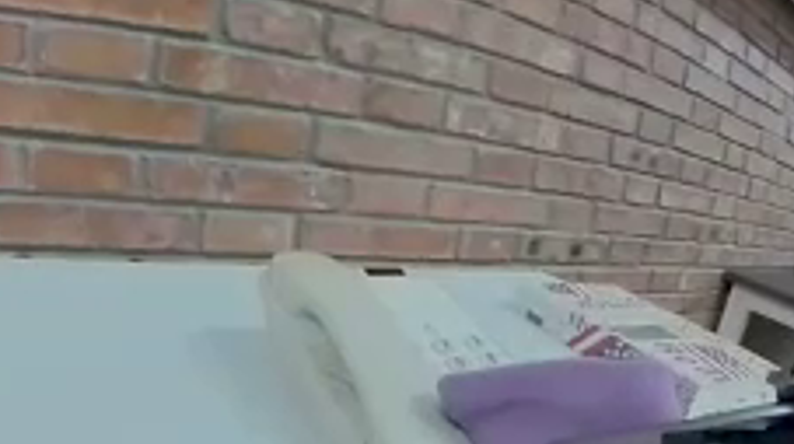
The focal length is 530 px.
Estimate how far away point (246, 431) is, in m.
0.311
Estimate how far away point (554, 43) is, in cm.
73.2
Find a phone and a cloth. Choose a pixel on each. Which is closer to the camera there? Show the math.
Phone: at (365, 382), depth ≈ 27.1 cm
Cloth: at (512, 414), depth ≈ 22.4 cm
Compare the depths: 22.4 < 27.1
Closer: cloth
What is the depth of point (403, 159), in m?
0.676
